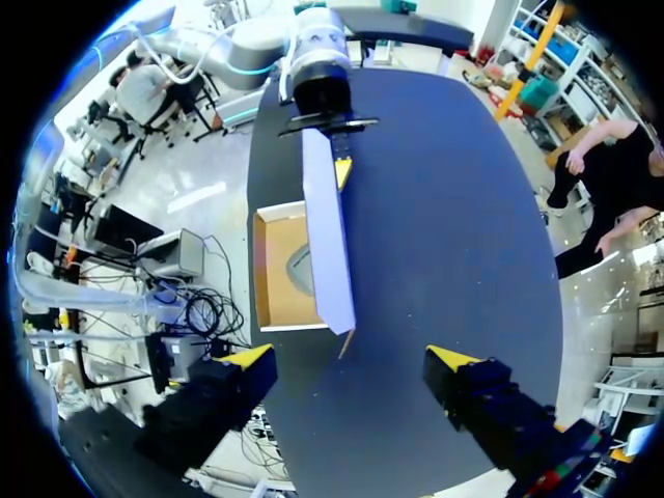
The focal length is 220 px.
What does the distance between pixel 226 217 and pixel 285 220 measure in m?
1.053

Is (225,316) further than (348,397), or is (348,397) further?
(225,316)

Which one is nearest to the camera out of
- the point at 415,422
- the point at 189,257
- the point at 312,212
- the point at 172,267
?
the point at 312,212

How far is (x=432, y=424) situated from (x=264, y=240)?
0.460 metres

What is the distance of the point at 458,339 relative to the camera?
1.089ft

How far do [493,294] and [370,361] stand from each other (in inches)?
10.34

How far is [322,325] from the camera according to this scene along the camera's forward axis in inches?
12.50

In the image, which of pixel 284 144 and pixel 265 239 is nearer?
pixel 265 239

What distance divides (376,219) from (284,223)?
0.163 m

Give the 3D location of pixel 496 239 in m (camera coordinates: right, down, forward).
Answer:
(0.308, -0.054, 0.368)

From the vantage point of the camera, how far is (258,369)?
90 mm

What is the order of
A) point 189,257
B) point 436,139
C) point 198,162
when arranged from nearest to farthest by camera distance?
point 436,139 → point 189,257 → point 198,162

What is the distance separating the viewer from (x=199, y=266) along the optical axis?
0.994 meters

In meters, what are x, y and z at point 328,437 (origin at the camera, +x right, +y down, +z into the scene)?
(-0.033, 0.308, 0.300)

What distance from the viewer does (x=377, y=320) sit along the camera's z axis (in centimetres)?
34.2

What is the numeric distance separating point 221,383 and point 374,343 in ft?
0.976

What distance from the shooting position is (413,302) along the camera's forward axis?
346 mm

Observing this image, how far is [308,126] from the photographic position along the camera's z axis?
238mm

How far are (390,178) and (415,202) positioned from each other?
68mm

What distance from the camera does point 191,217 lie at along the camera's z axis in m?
1.207

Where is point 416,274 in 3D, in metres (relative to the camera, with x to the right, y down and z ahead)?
(0.118, 0.015, 0.356)

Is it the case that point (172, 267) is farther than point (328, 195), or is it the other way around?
point (172, 267)

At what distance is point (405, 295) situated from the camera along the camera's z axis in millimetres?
349
